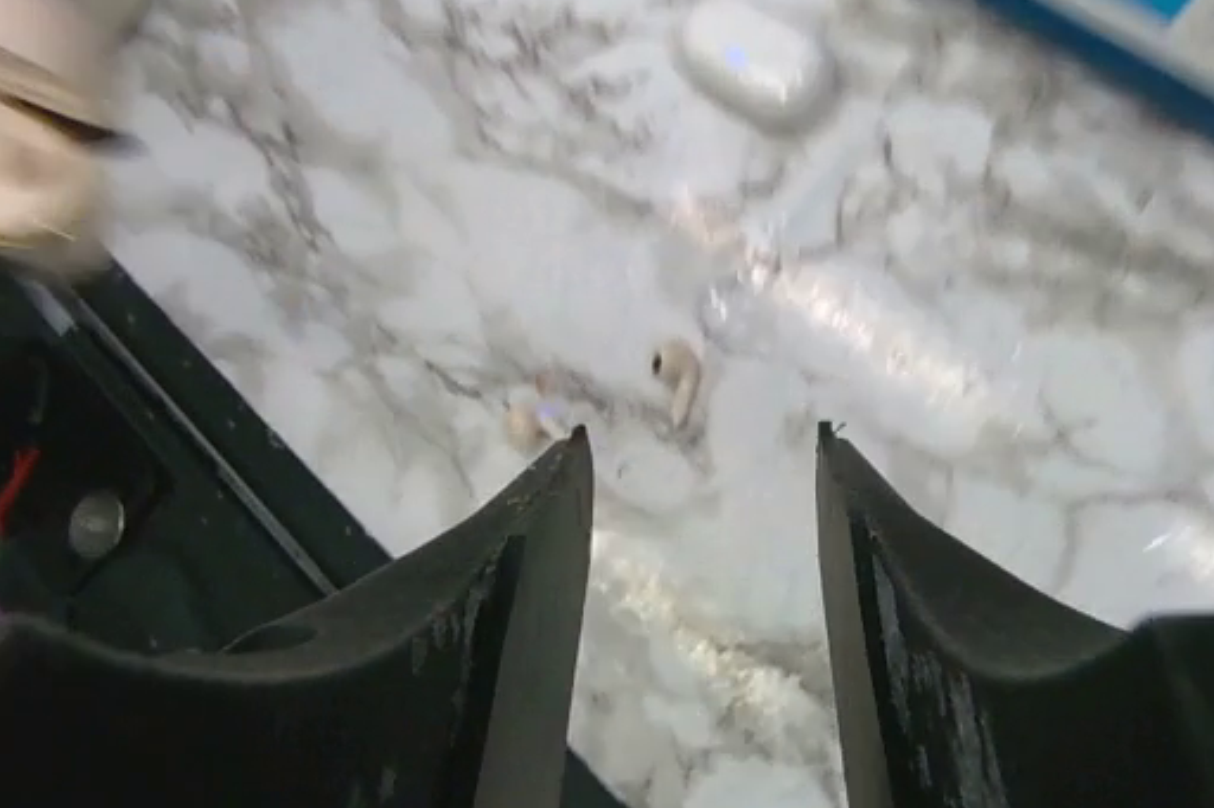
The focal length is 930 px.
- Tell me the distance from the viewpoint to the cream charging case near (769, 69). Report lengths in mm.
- around 347 mm
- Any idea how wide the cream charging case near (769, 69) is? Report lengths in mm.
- around 37 mm
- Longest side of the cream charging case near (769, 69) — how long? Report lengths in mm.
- around 65 mm
